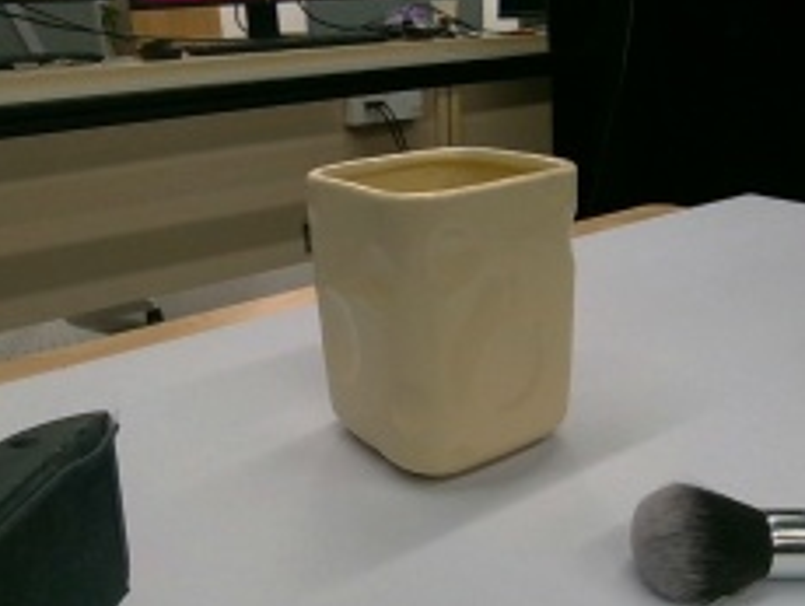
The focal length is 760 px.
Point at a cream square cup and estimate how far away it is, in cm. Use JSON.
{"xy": [442, 225], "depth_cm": 24.5}
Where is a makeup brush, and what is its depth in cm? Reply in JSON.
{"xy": [715, 541], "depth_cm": 21.9}
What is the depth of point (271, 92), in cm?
115.9
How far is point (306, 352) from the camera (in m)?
0.420
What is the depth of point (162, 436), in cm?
34.0
